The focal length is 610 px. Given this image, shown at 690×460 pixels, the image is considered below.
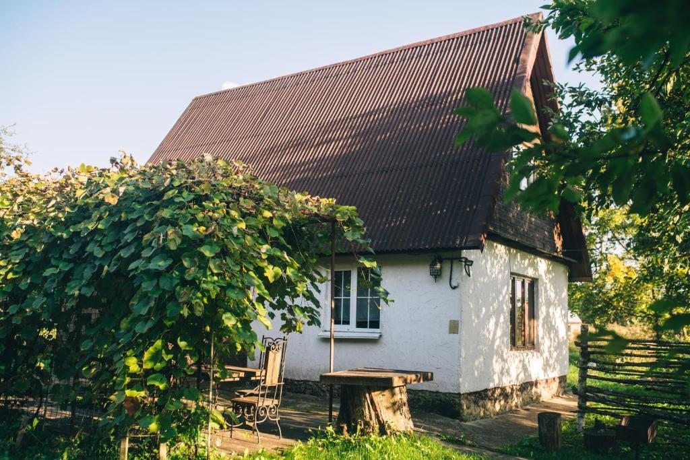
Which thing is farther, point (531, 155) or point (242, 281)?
point (242, 281)

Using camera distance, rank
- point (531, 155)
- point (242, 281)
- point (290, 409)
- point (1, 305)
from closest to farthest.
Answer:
point (531, 155) → point (242, 281) → point (1, 305) → point (290, 409)

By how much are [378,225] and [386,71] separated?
559 cm

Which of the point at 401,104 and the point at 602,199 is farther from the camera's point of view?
the point at 401,104

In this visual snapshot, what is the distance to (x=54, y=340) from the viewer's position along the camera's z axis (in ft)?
22.1

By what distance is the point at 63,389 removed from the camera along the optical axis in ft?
20.1

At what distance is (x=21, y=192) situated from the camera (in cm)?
720

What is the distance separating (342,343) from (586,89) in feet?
20.9

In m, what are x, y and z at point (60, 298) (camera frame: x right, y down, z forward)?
(-2.92, 0.71, 6.25)

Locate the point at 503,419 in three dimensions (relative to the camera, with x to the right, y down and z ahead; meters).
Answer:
(2.90, 3.49, 11.17)

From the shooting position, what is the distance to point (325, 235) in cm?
750

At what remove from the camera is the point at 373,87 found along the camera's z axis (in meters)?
15.3

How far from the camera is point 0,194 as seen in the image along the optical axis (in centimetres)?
715

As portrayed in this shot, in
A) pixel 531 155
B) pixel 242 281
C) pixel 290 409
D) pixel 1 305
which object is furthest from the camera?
pixel 290 409

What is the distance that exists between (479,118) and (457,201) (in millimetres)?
9832

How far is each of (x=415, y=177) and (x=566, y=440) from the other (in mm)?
5517

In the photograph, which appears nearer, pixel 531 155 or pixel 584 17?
pixel 531 155

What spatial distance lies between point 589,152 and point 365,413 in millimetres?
6327

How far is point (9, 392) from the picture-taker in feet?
23.3

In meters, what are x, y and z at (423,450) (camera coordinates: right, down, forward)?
(0.90, 2.52, 6.95)

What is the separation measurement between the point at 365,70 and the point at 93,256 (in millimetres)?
11609

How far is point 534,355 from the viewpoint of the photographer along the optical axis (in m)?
13.5

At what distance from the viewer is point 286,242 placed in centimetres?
695
